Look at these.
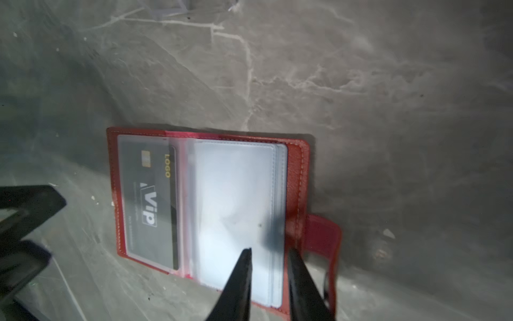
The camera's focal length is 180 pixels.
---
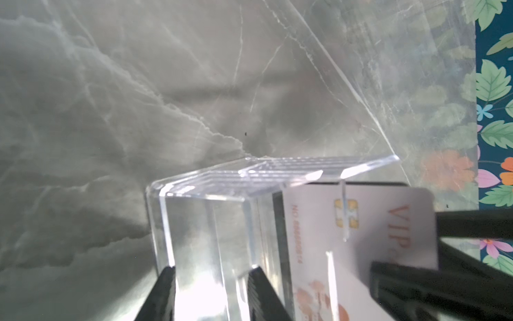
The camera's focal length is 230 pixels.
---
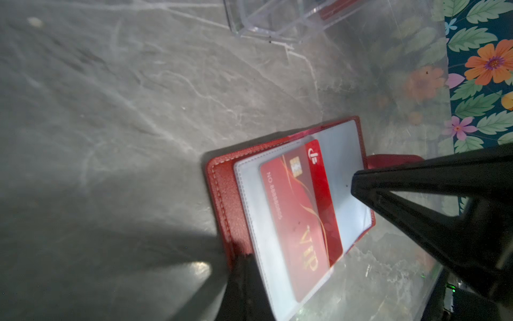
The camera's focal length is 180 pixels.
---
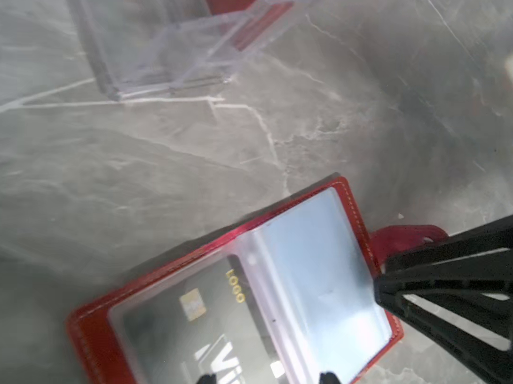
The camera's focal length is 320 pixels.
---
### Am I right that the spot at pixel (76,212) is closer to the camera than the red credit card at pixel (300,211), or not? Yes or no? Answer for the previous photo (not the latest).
Yes

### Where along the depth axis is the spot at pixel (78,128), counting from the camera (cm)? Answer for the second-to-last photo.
7 cm

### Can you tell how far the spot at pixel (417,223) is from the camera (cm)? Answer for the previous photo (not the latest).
11 cm

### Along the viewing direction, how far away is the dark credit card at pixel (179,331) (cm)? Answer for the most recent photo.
14 cm

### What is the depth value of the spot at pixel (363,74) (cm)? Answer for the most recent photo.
24 cm

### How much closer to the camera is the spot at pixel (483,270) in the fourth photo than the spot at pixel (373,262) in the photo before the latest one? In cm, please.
8 cm

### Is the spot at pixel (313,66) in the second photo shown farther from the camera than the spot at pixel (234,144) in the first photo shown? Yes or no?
Yes

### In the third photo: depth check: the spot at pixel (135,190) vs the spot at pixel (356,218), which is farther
The spot at pixel (356,218)

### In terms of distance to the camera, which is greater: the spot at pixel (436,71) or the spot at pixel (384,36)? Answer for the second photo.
The spot at pixel (436,71)

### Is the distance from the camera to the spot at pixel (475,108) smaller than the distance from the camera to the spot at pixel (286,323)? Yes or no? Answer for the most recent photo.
No

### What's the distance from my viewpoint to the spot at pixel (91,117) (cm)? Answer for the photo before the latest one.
7 cm

